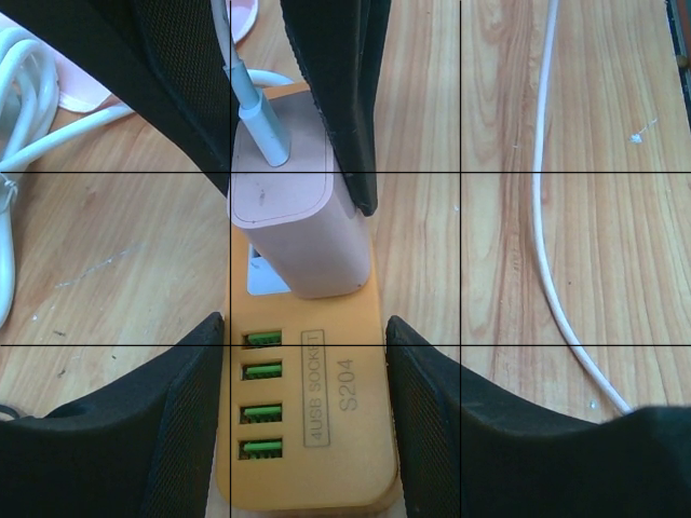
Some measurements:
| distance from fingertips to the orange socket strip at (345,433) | 1.5 in |
